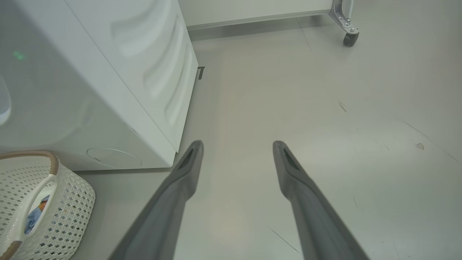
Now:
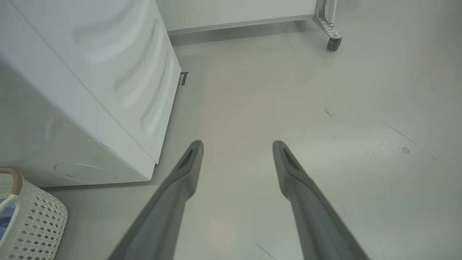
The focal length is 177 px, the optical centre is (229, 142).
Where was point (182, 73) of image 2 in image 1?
[199, 67]
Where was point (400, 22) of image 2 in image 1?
[420, 18]
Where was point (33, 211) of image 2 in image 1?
[66, 193]
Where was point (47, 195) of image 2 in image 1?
[78, 177]
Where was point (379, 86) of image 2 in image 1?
[396, 82]
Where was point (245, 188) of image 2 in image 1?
[259, 177]
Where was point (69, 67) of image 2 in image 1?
[108, 59]
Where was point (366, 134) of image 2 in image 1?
[380, 129]
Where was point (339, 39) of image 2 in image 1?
[356, 35]
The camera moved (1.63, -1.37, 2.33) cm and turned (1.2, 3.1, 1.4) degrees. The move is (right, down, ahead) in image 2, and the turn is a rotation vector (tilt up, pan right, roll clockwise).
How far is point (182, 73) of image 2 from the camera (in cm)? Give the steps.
Same point in image 1: (199, 67)
Lens distortion: small
With the camera's turn undone = (199, 67) rotated by (-1.2, -3.1, -1.4) degrees = (188, 71)
Shift in x = 188 - 182 = 6 px, too small to triangulate
Depth by eye ≈ 75.3 cm
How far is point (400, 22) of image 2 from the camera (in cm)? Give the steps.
Same point in image 1: (420, 18)
Lens distortion: too large to triangulate
Depth by eye ≈ 79.2 cm
